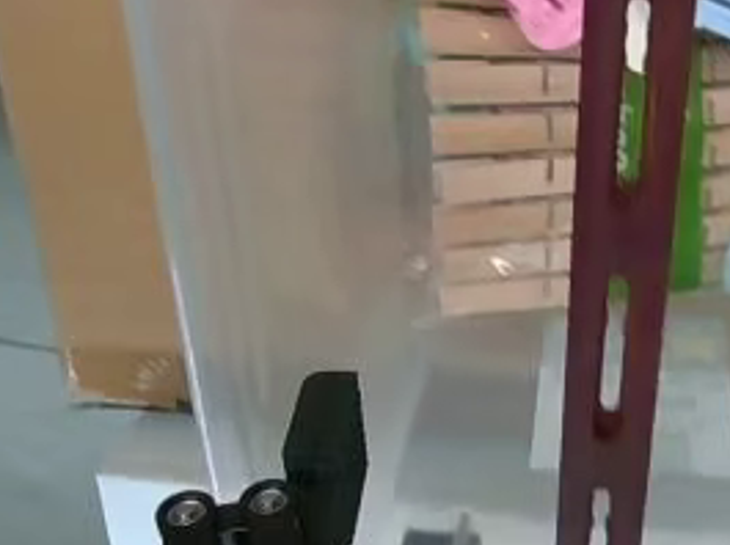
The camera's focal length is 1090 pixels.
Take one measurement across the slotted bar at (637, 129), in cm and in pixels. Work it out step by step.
Actual size: about 1.7 cm
Edges: (580, 127), (681, 132)
Size in the image = sqrt((681 - 580)^2 + (132 - 127)^2) = 101 px
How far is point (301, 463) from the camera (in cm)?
16.4
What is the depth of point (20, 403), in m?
1.12
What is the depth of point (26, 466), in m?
1.16
